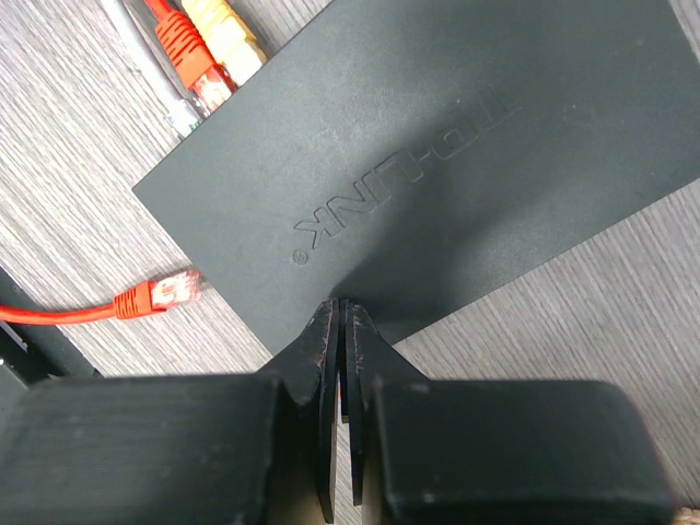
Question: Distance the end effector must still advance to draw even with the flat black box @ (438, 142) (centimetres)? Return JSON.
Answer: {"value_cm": 2.8}

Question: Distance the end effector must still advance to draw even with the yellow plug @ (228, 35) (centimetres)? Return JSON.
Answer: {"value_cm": 6.0}

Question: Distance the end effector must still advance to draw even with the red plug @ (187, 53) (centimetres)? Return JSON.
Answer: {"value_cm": 6.0}

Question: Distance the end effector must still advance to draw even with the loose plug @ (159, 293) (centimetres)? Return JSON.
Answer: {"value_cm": 2.3}

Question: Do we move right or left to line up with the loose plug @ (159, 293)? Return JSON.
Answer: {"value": "left"}

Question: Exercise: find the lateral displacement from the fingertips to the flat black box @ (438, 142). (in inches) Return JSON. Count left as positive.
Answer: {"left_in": -1.1}

